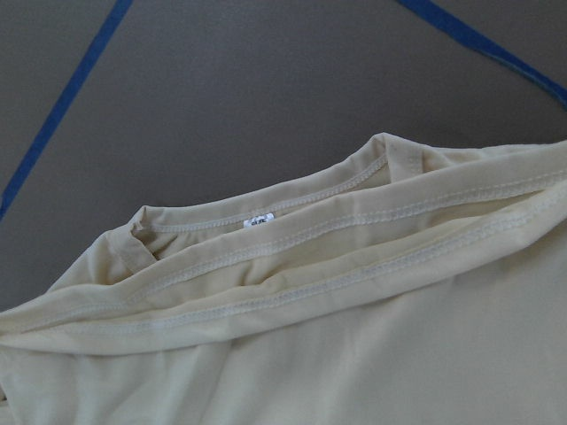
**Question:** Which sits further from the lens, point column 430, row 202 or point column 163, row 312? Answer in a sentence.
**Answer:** The farther one is point column 163, row 312.

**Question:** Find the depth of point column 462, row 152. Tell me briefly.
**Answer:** 0.216 m from the camera.

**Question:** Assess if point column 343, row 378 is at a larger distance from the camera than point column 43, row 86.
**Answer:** No

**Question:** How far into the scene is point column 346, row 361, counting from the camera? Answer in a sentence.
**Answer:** I'd estimate 0.237 m.

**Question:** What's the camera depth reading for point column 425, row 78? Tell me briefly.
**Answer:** Around 0.228 m.

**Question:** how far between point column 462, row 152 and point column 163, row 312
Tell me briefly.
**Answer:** About 0.198 m.

